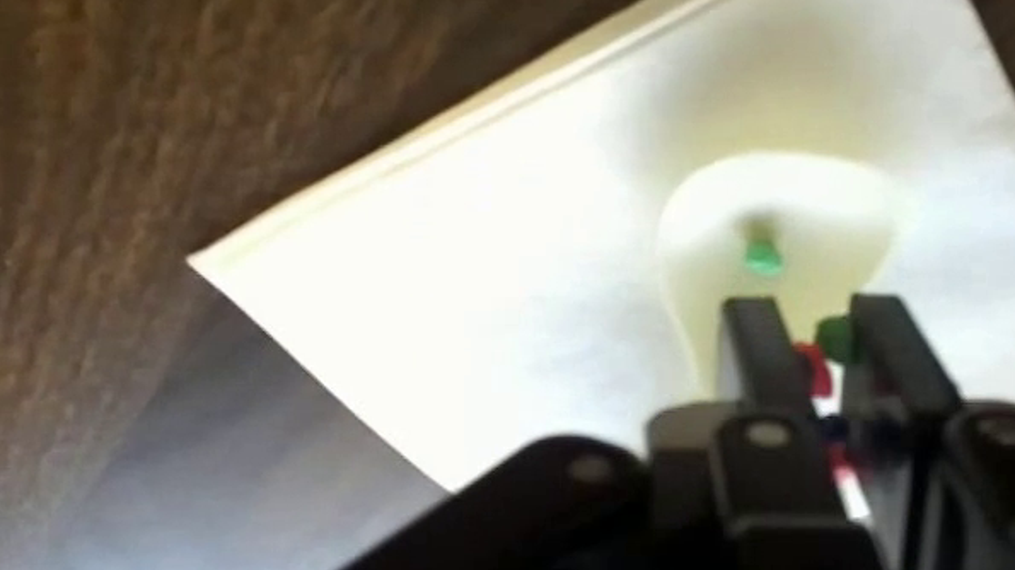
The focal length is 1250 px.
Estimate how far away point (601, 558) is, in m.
0.115
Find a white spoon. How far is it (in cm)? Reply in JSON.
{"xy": [787, 188], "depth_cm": 19.3}
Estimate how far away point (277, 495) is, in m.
0.250
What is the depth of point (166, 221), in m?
0.200
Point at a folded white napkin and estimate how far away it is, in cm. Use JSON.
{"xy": [488, 311], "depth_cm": 21.3}
